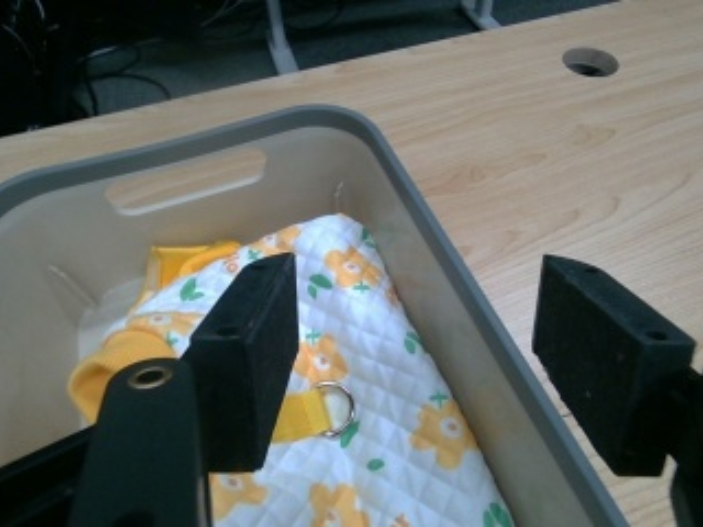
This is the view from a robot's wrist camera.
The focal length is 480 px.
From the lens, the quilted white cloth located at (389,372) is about 218mm away.
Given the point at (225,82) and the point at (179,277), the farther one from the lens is the point at (225,82).
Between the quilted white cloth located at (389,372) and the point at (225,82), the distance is 1559mm.
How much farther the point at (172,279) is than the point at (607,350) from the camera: 186mm.
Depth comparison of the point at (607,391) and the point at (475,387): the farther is the point at (475,387).
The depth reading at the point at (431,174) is 345mm.
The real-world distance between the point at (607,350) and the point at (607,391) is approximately 7mm.
